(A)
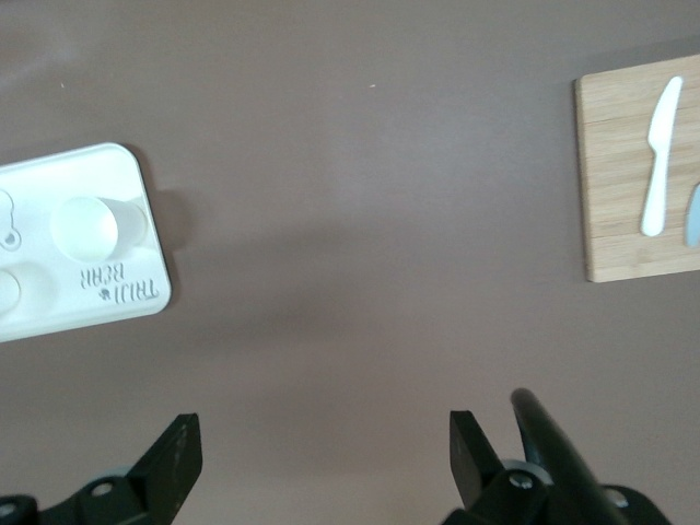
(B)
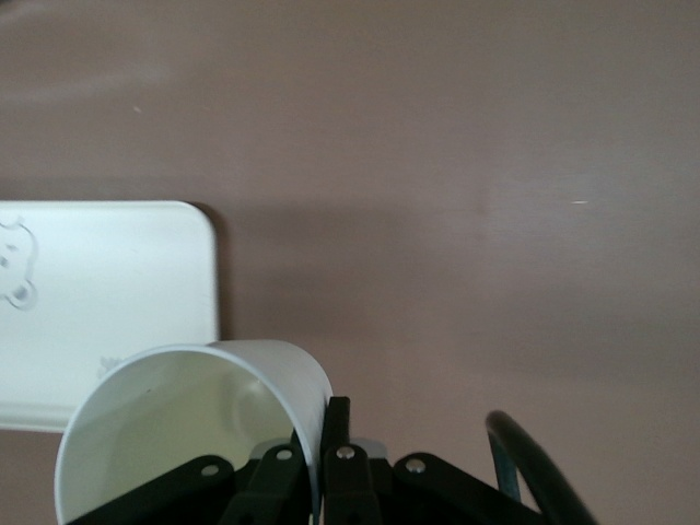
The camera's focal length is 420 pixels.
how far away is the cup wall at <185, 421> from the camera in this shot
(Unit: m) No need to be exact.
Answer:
Around 0.18 metres.
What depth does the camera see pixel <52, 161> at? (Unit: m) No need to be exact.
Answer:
Around 0.39 metres.
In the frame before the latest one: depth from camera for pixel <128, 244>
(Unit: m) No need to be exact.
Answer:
Around 0.50 metres.
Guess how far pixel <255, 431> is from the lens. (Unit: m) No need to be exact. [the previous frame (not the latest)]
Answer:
Around 0.58 metres.
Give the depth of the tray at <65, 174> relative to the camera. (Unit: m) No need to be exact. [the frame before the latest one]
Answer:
Around 0.53 metres.
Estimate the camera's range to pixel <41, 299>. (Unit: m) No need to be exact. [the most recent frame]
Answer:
Around 0.40 metres.
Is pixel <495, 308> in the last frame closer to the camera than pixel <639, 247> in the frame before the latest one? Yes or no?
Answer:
Yes.
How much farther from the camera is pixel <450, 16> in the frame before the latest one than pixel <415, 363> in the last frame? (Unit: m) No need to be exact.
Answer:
0.11 metres.
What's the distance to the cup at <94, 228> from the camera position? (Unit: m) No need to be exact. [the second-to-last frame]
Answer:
Around 0.47 metres.
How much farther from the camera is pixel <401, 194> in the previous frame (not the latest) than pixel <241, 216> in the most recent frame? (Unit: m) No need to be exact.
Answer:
0.14 metres.
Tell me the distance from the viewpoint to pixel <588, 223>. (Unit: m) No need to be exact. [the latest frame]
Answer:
Around 0.33 metres.
